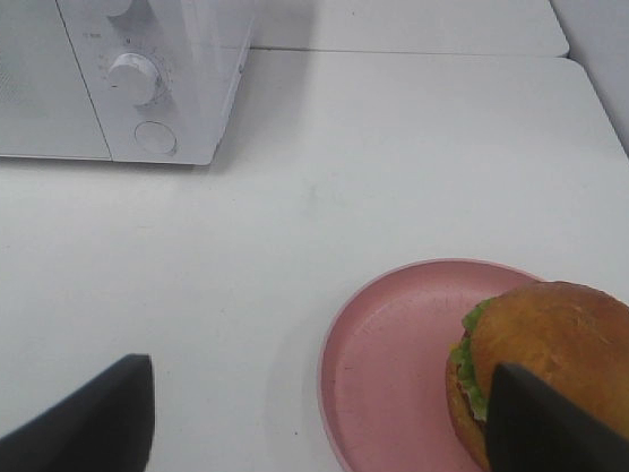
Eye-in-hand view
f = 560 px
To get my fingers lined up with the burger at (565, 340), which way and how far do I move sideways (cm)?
Right by 12.6cm.
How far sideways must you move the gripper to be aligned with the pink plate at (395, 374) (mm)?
Right by 51mm.
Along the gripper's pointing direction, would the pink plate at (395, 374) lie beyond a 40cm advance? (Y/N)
N.
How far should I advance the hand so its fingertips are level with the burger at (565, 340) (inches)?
6.1in.
